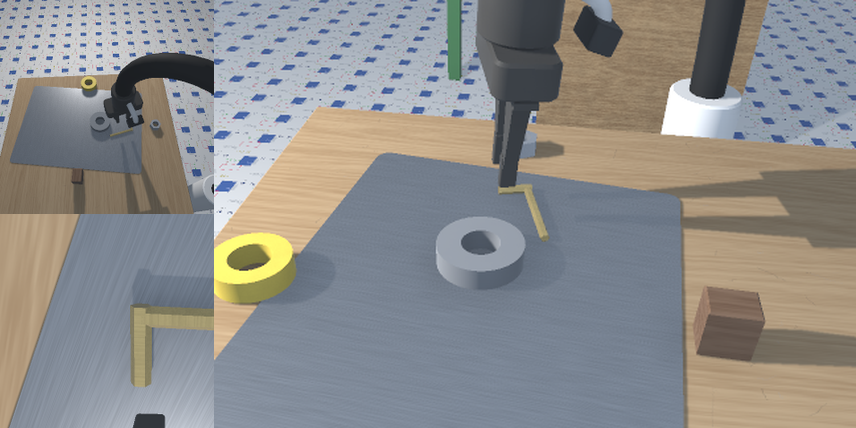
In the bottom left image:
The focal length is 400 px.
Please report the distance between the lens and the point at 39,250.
It's roughly 0.161 metres from the lens.
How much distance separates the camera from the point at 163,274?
Its depth is about 0.151 metres.
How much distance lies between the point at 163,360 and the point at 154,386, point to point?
Just about 0.012 metres.
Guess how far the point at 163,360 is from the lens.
The point at 163,360 sits about 0.160 metres away.
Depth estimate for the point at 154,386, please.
About 0.163 metres.
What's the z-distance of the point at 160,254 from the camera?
Close to 0.149 metres.
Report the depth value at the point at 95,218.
Estimated at 0.151 metres.
